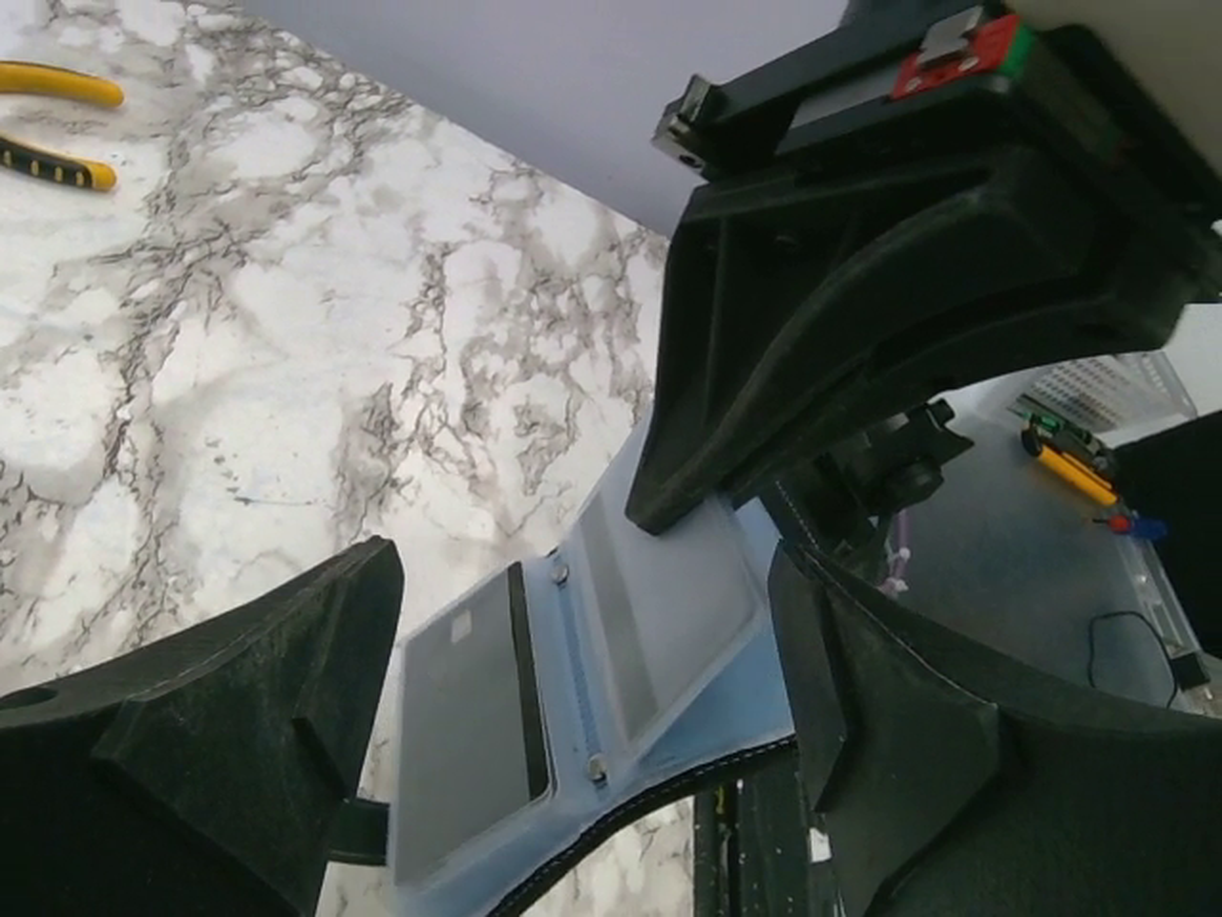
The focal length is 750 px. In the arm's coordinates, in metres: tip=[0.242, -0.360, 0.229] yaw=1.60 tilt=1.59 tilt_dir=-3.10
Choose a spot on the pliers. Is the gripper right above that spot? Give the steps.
Pliers: at (41, 163)
Where the gripper would land: (438, 730)
Error right in the image: about -0.226 m
Error up in the image: about 0.281 m
Image right, in the arm's axes = (cos(yaw), sin(yaw)) = (cos(1.60), sin(1.60)) = (-0.029, 1.000)
Image up, in the arm's axes = (-sin(yaw), cos(yaw)) = (-1.000, -0.029)
Move = error right * image right + error up * image up = -0.226 * (-0.029, 1.000) + 0.281 * (-1.000, -0.029) = (-0.274, -0.234) m
New position = tip + move = (0.242, -0.360) + (-0.274, -0.234) = (-0.032, -0.594) m
Length of the move = sqrt((-0.274)^2 + (-0.234)^2) = 0.360 m
Lined up (within 0.02 m)? 0.360 >= 0.02, so no
